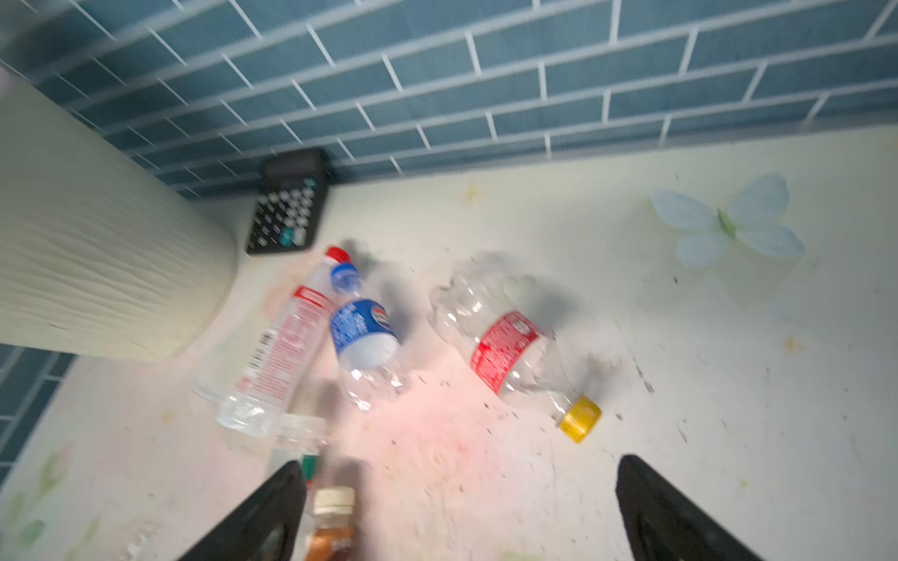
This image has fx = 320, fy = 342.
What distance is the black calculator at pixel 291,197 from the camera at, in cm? 45.9 cm.
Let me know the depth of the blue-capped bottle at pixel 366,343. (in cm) 28.3 cm.
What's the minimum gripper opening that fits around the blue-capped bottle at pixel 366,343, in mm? 54 mm.
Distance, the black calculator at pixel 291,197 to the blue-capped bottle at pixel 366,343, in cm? 29.4 cm.
